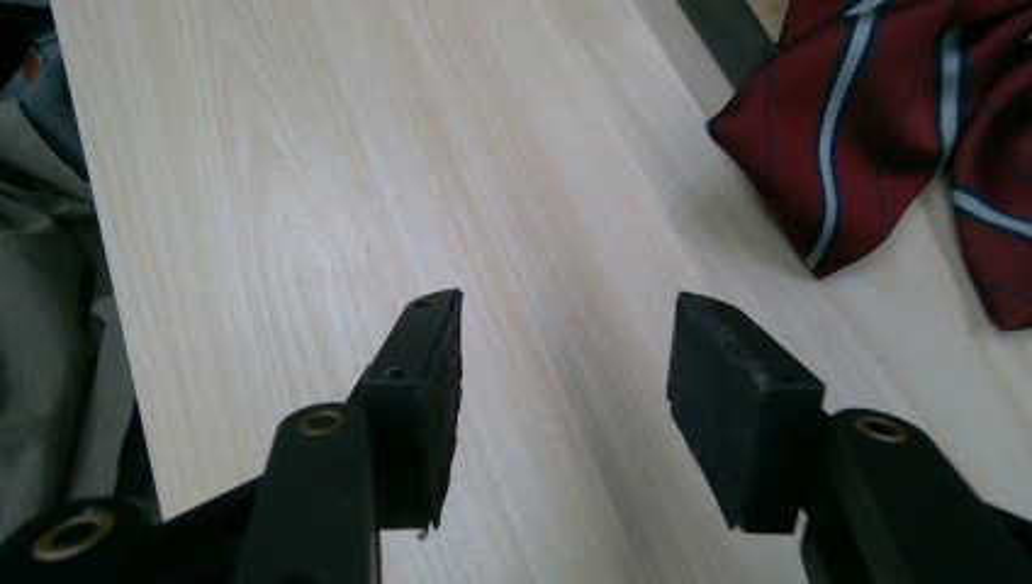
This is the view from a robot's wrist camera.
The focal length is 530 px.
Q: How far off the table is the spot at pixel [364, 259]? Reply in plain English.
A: Its height is 0.0 inches.
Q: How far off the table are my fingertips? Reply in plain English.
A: The drop is 2.2 inches.
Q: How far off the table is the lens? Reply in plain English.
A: It's 6.5 inches up.
